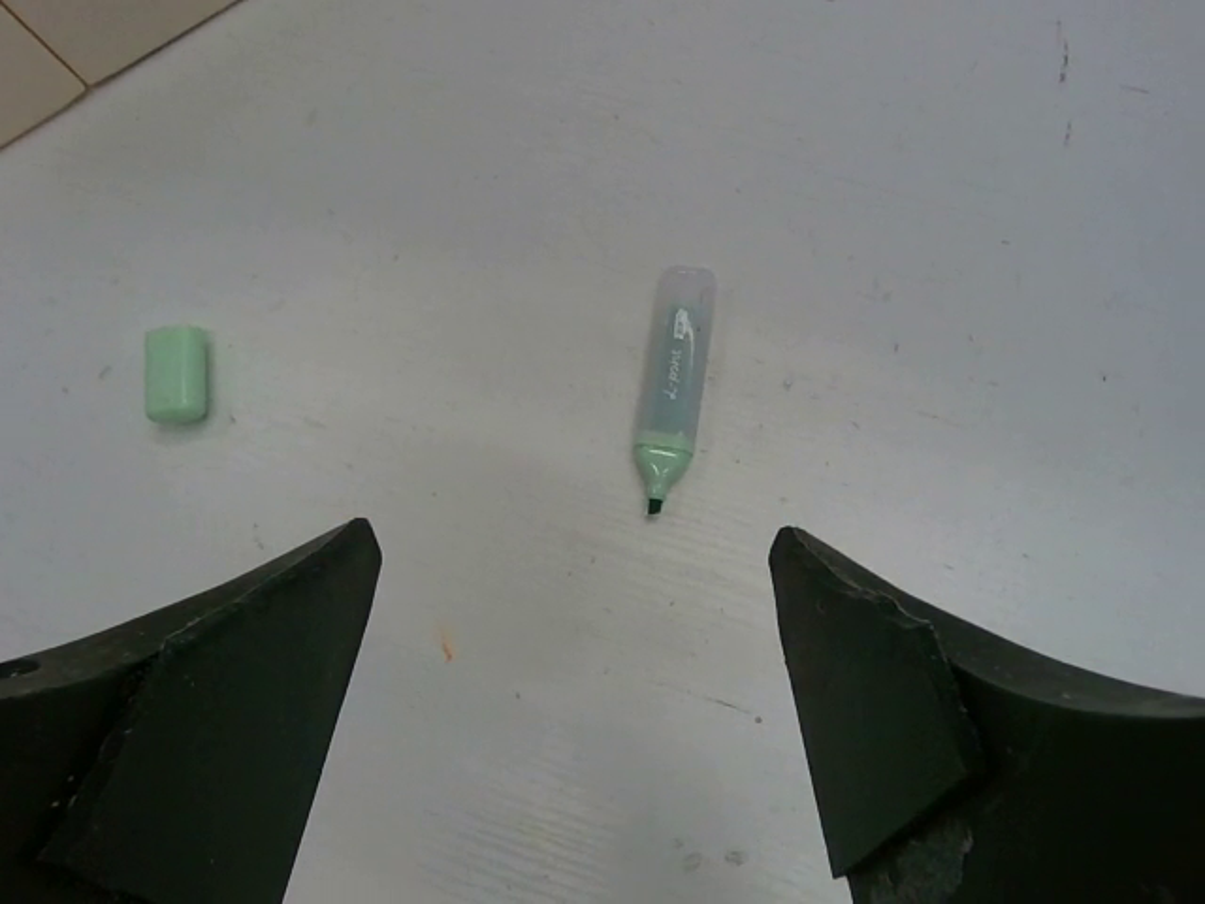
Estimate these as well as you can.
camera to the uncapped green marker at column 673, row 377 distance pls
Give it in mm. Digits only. 291
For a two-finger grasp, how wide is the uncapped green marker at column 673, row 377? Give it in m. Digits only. 0.024
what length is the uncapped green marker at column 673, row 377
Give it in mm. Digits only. 104
